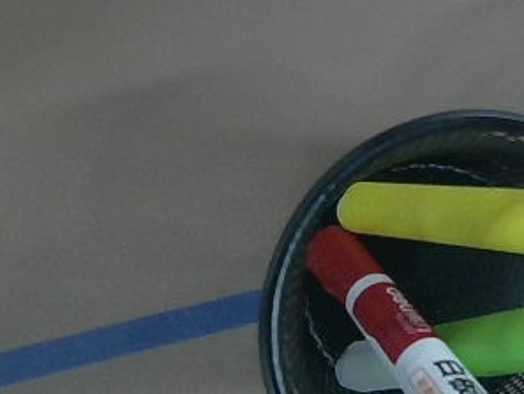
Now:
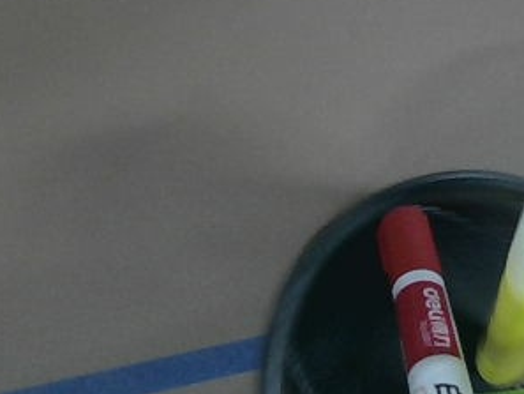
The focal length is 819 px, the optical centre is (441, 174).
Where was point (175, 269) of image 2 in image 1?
[247, 207]
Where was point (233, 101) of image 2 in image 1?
[297, 39]
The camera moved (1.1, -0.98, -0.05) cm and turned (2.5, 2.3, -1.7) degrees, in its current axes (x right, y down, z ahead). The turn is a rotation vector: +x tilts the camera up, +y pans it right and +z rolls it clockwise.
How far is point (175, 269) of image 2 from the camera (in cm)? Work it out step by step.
Match in image 1: (247, 207)
Lens distortion: small
Without the rotation = (247, 207) rotated by (-2.5, -2.3, 1.7) degrees = (210, 237)
Disparity in x = 210 - 175 = 35 px
Pixels from centre = 210 - 441 = -231 px
Depth = (focal length * move right - pixels from centre * move ahead) / disparity = (819 * 1.1 - (-231) * (-0.05)) / 35 = (900.9 - 11.55) / 35 = 889.35 / 35 = 25.4 cm
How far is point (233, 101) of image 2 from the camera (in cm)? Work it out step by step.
Match in image 1: (297, 39)
Lens distortion: small
Without the rotation = (297, 39) rotated by (-2.5, -2.3, 1.7) degrees = (267, 70)
Disparity in x = 267 - 233 = 34 px
Pixels from centre = 267 - 441 = -174 px
Depth = (focal length * move right - pixels from centre * move ahead) / disparity = (819 * 1.1 - (-174) * (-0.05)) / 34 = (900.9 - 8.7) / 34 = 892.2 / 34 = 26.2 cm
